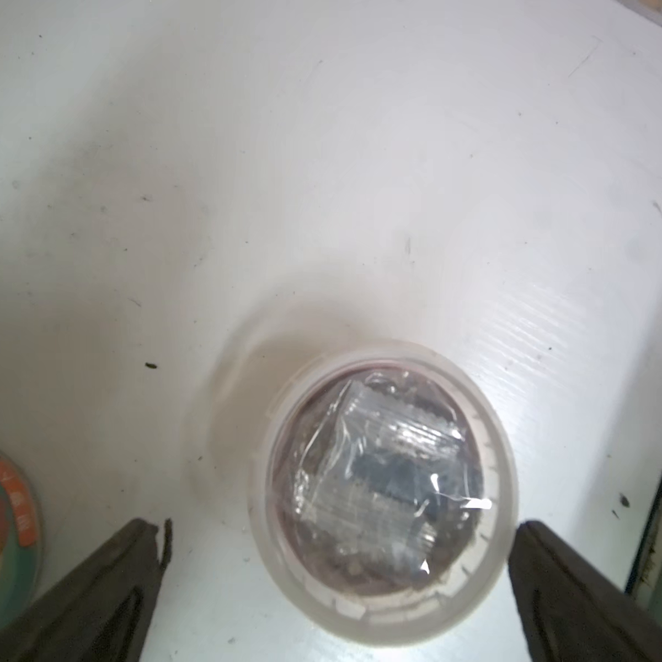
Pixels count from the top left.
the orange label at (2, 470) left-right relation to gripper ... Left.
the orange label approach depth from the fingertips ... 3.6 centimeters.
